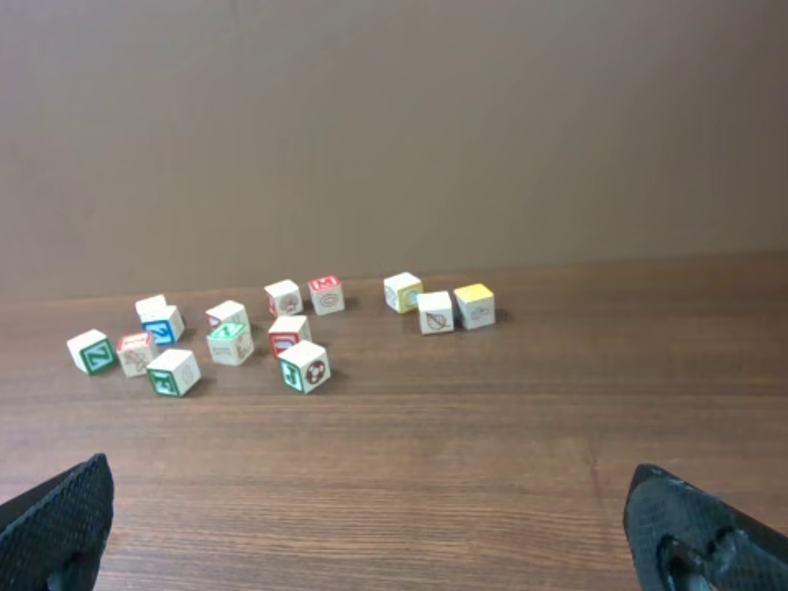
In the picture, is the pale wooden cube at (302, 360) further left or further right than the green-lettered cube at (91, 350)?

right

In comparison with the red-faced cube at (288, 330), is the green-lettered cube at (91, 350) positioned left or right in the photo?

left

Would the pale wooden cube at (302, 360) turn out narrow enough for fingers spreading to 7 cm?

yes

